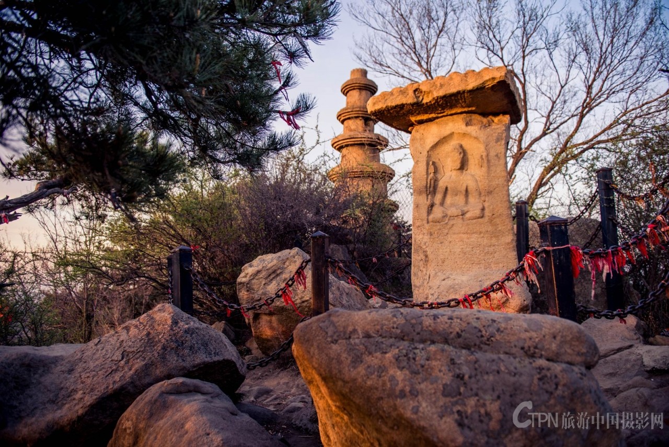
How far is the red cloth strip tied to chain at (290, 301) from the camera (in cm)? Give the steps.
Endpoints: (285, 285), (302, 317)
True size ~ 31.9 cm
Apparent size = sqrt((302 - 285)**2 + (317 - 285)**2) = 36 px
Focal length ~ 470 px
Depth = focal length * true size / apparent size = 470 * 31.9 / 36 = 416.5 cm
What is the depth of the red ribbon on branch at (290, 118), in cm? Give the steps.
Endpoints: (299, 107), (299, 130)
True size ~ 18.6 cm
Apparent size = 130 - 107 = 23 px
Depth = focal length * true size / apparent size = 470 * 18.6 / 23 = 380.1 cm
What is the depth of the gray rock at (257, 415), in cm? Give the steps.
Endpoints: (235, 405), (278, 420)
True size ~ 31.6 cm
Apparent size = sqrt((278 - 235)**2 + (420 - 405)**2) = 46 px
Depth = focal length * true size / apparent size = 470 * 31.6 / 46 = 322.9 cm
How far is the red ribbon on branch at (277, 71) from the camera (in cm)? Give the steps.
Endpoints: (271, 60), (280, 84)
True size ~ 19.2 cm
Apparent size = sqrt((280 - 271)**2 + (84 - 60)**2) = 26 px
Depth = focal length * true size / apparent size = 470 * 19.2 / 26 = 347.1 cm
